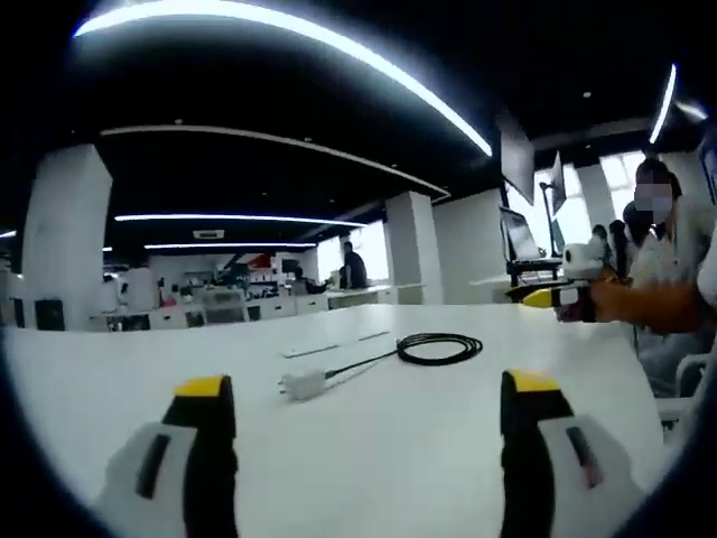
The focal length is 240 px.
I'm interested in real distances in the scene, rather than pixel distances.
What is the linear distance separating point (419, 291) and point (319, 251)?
3118 mm

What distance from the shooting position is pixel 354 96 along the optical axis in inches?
84.76

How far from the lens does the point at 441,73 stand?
1.74 m

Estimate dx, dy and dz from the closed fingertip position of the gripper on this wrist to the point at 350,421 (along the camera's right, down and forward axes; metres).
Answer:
(-0.011, 0.107, 0.081)

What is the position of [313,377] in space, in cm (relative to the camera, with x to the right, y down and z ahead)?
(-6.4, 13.8, 27.2)

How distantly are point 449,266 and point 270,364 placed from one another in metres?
5.38

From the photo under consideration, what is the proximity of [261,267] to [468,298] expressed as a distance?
5.12 m

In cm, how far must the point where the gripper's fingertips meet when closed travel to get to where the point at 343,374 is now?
24.7

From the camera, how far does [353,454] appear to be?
152mm

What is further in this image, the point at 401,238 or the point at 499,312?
the point at 401,238

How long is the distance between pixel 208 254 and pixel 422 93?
6158 millimetres

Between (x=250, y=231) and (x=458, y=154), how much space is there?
5.26 metres

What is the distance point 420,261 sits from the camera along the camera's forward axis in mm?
4651

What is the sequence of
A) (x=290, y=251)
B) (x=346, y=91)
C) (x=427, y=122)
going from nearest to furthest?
(x=346, y=91) → (x=427, y=122) → (x=290, y=251)

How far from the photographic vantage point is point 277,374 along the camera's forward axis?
34.5 cm

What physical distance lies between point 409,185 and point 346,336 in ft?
15.20

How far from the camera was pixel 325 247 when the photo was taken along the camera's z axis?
21.024ft

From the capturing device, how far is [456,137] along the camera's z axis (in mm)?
3047

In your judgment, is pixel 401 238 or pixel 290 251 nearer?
pixel 401 238

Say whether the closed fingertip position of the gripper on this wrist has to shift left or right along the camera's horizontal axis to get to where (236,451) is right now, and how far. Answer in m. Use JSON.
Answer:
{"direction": "left", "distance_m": 0.111}

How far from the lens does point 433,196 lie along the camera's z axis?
5.25m

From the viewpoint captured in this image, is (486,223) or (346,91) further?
(486,223)

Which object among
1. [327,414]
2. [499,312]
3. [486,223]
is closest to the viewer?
[327,414]

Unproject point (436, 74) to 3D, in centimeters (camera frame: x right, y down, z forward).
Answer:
(77.1, -205.0, 177.2)

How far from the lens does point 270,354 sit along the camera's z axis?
462 millimetres

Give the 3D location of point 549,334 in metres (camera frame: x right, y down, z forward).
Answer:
(0.363, 0.129, 0.341)

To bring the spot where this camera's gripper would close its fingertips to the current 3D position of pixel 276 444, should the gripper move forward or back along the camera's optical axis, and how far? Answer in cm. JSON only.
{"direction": "forward", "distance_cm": 3.8}
